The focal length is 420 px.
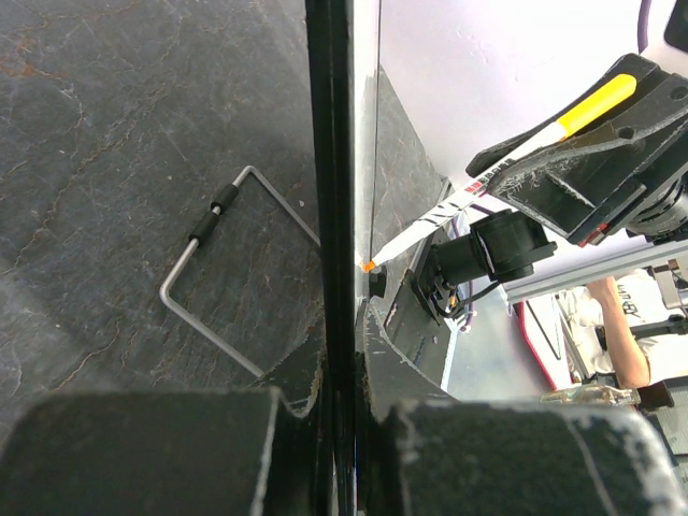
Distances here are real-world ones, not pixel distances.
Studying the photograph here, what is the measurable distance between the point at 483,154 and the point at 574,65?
0.600 metres

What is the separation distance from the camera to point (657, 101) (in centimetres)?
22.3

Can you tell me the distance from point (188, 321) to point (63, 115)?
0.426 ft

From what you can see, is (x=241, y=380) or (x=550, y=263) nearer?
(x=241, y=380)

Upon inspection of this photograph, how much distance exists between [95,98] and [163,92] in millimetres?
55

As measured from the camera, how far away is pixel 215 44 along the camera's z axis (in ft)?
1.170

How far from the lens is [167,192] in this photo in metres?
0.264

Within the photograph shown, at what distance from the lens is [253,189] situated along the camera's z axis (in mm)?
334

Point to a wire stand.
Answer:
(180, 269)

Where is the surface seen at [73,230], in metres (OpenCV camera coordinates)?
(-0.138, -0.014, 0.208)

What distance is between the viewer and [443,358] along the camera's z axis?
524mm

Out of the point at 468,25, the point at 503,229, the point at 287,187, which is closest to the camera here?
the point at 287,187

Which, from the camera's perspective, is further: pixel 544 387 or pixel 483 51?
pixel 544 387

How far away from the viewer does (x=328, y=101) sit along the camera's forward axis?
0.061 meters

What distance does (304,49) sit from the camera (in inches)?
19.82

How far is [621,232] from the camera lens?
791mm

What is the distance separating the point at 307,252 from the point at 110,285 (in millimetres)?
178

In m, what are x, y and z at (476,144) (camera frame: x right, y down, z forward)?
(0.236, -0.215, 0.787)
